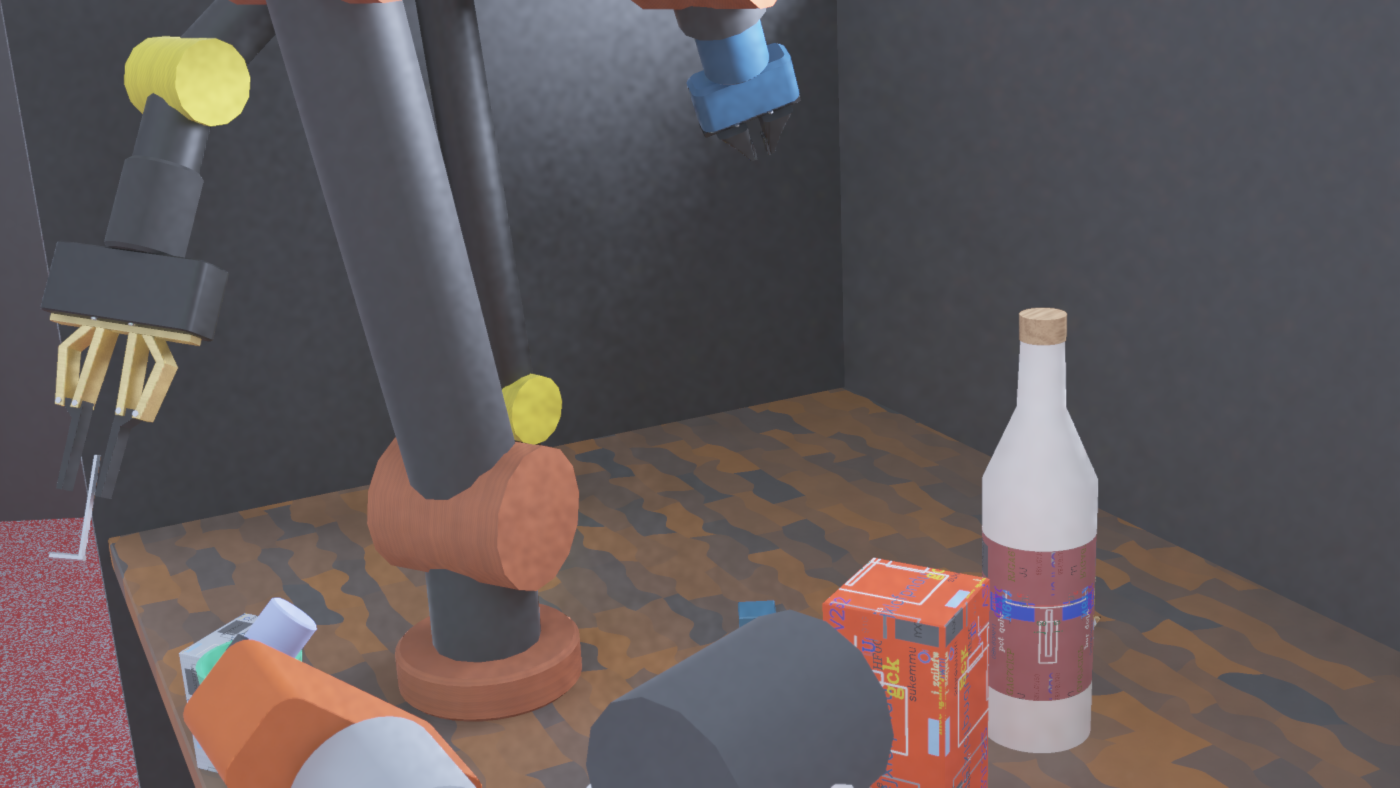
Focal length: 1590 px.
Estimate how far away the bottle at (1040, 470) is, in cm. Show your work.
True size ≈ 30.7 cm
Edge pixels: (1040, 308), (1040, 752)
Size in pixels = 752 - 308 = 444 px
Distance = focal length · true size / size in pixels = 1590 · 30.7 / 444 = 109.9 cm
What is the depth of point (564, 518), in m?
1.192
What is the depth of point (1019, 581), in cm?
105.6
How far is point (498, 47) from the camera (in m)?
1.593
